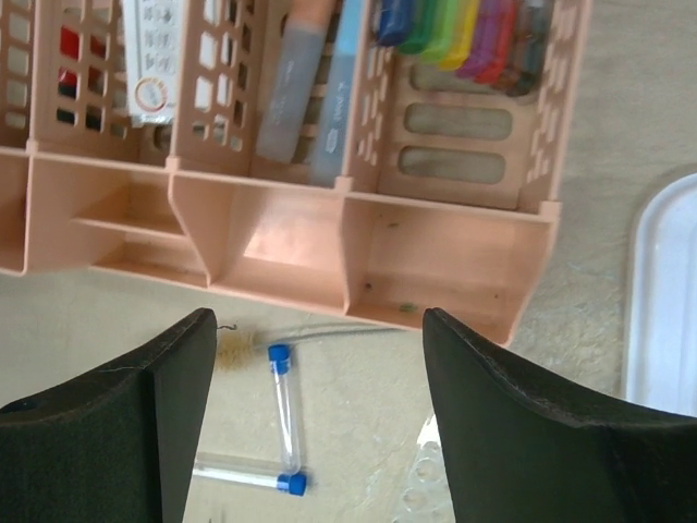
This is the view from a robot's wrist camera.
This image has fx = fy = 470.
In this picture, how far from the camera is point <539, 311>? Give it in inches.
10.5
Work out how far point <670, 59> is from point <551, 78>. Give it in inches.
3.2
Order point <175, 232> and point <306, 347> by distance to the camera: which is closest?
point <175, 232>
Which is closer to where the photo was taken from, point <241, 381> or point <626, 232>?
point <626, 232>
